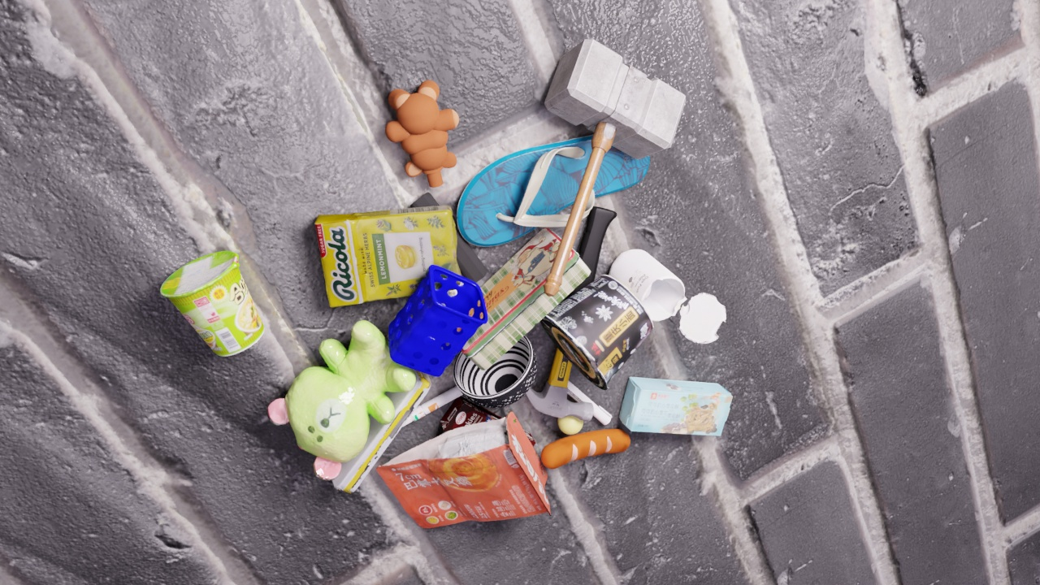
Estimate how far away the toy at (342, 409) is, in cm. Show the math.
Opposite edges: (275, 423), (375, 325)
Physical size across the line of sight ≈ 19.2 cm
Size in the image = √((375 − 275)² + (423 − 325)²) = 140 px
Focal length ≈ 750 px
Depth = focal length × physical size / size in the image = 750 × 19.2 / 140 = 102.9 cm
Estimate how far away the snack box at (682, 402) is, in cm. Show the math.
Opposite edges: (621, 403), (729, 411)
Physical size across the line of sight ≈ 17.6 cm
Size in the image = √((729 − 621)² + (411 − 403)²) = 108 px
Depth = focal length × physical size / size in the image = 750 × 17.6 / 108 = 122.2 cm
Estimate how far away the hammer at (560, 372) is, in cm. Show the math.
Opposite edges: (593, 208), (589, 420)
Physical size across the line of sight ≈ 31.5 cm
Size in the image = √((593 − 589)² + (420 − 208)²) = 212 px
Depth = focal length × physical size / size in the image = 750 × 31.5 / 212 = 111.4 cm
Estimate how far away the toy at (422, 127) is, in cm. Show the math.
Opposite edges: (430, 80), (430, 186)
Physical size across the line of sight ≈ 13.7 cm
Size in the image = 186 − 80 = 106 px
Depth = focal length × physical size / size in the image = 750 × 13.7 / 106 = 96.9 cm
